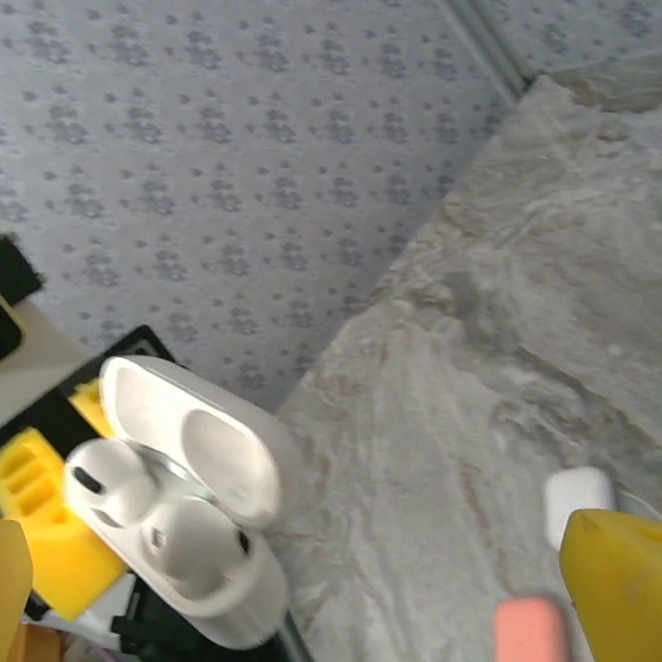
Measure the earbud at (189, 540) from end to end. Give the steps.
Real size ≈ 1.9 cm
Edge pixels: (157, 508), (225, 577)
Size in the image = √((225 − 157)² + (577 − 508)²) = 97 px
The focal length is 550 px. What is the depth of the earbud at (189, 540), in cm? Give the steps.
Depth = focal length × real size / size in the image = 550 × 1.9 / 97 = 10.8 cm
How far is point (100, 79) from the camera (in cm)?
62.1
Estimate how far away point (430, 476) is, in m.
0.496
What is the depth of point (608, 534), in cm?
8.2
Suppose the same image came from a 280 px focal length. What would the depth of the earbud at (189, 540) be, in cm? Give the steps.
Depth = focal length × real size / size in the image = 280 × 1.9 / 97 = 5.5 cm
